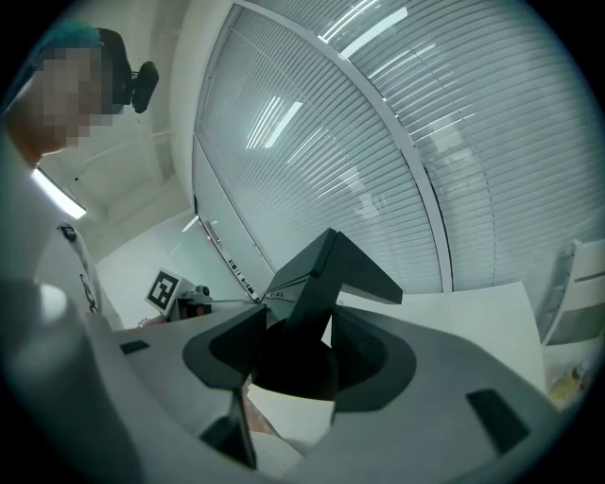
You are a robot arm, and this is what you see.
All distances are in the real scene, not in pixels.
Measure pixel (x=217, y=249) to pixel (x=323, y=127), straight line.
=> That's roughly 305.3 cm.
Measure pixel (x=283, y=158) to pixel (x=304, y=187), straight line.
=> That's roughly 16.1 cm.
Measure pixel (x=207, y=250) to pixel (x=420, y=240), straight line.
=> That's roughly 325.8 cm.
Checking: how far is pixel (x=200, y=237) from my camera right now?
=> Looks like 259.6 cm.
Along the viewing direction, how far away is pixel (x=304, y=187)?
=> Maybe 57.2 cm.
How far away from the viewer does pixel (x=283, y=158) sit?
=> The camera is 55.8 cm from pixel (x=283, y=158).
